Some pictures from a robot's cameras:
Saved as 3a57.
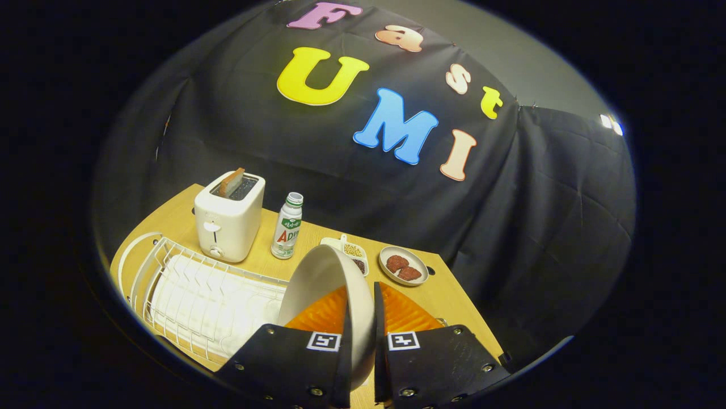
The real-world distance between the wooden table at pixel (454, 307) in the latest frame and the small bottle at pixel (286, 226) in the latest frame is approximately 0.587 m.
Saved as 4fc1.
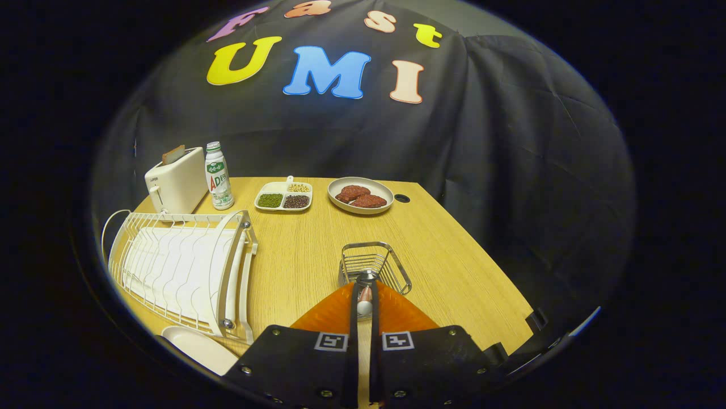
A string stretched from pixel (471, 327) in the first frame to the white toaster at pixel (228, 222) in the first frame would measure 0.719 m.
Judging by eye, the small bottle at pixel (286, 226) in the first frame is 0.382 m from the camera.
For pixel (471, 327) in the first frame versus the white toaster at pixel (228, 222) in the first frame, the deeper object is pixel (471, 327) in the first frame.
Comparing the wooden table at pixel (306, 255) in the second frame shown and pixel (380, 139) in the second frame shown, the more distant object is pixel (380, 139) in the second frame shown.
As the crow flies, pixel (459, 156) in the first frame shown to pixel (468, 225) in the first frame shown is 0.499 m.
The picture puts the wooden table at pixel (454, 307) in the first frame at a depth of 0.500 m.
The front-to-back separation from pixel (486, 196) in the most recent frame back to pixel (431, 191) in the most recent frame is 0.233 m.
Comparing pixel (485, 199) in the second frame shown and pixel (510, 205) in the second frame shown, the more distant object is pixel (485, 199) in the second frame shown.
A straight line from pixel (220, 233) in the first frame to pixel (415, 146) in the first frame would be 0.809 m long.
